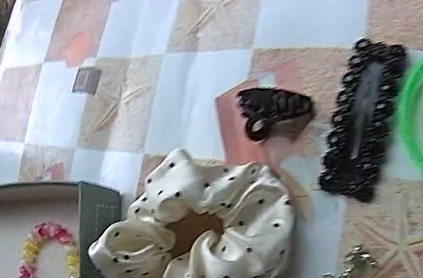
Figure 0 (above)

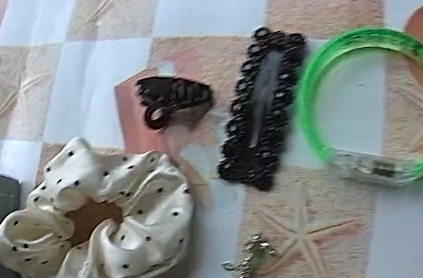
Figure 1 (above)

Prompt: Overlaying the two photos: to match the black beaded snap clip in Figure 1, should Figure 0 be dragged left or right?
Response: left

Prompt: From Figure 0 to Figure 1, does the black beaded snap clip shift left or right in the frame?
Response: left

